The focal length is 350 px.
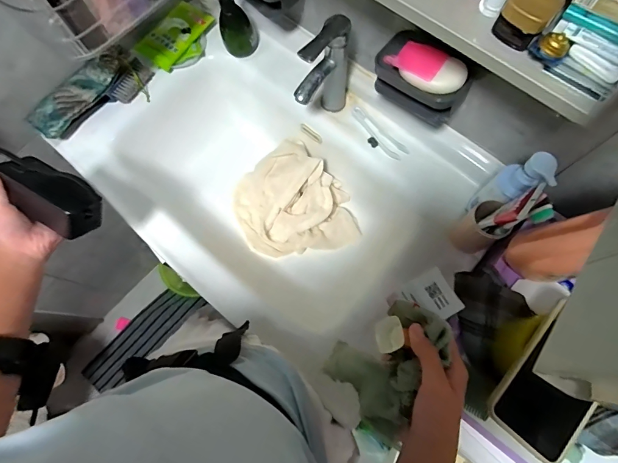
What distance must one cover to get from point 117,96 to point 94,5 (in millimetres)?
209

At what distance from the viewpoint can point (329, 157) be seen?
0.746m

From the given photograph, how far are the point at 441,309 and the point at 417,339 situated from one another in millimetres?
117

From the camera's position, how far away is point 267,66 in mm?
755

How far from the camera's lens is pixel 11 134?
669mm

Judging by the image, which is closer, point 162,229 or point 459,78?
point 459,78

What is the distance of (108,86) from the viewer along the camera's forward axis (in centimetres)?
67.9

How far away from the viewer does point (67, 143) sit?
26.37 inches

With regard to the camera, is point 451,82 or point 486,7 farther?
point 451,82

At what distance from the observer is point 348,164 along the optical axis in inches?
29.27

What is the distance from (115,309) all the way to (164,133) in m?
0.932

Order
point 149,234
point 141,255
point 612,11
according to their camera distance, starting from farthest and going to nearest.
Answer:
1. point 141,255
2. point 149,234
3. point 612,11

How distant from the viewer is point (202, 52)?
2.424 feet

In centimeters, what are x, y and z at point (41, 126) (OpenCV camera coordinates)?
(-48.7, -19.1, 63.6)

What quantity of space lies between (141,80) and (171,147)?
140 millimetres

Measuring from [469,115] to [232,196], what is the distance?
504 mm

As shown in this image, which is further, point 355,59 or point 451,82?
point 355,59

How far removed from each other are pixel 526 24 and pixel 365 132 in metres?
0.352

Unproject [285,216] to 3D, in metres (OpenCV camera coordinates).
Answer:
(-0.049, -0.031, 0.729)

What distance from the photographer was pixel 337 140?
71.7 centimetres

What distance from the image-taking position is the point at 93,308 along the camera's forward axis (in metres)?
1.274

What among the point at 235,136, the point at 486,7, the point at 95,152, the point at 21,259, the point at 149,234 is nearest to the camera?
the point at 486,7

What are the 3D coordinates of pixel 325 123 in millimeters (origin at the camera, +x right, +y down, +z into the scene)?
(34, -217, 702)
